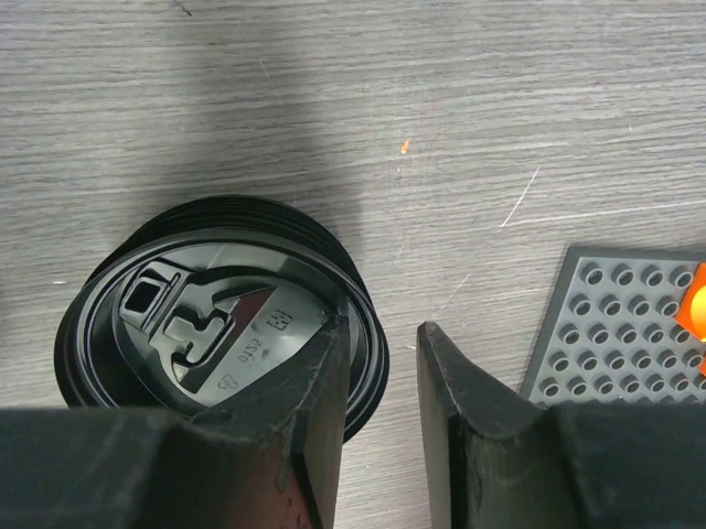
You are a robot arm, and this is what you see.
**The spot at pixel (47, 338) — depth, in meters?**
0.192m

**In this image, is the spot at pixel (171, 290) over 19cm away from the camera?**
no

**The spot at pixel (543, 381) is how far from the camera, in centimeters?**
22.8cm

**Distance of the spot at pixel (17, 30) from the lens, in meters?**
0.145m

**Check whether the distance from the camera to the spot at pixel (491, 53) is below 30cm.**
yes

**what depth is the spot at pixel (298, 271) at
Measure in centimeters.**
15.1cm

